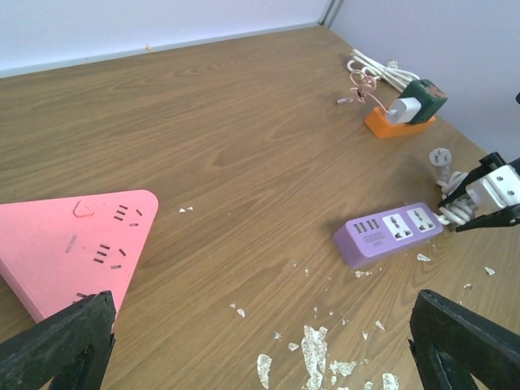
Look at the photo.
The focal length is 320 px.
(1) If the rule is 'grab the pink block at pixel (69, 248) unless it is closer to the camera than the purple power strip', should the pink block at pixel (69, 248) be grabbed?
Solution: No
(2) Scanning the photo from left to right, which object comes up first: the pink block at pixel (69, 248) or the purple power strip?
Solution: The pink block
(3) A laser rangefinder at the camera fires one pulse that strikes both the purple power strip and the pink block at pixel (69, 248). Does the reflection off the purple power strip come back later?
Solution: Yes
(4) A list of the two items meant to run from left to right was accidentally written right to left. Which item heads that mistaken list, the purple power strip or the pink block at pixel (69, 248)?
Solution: The purple power strip
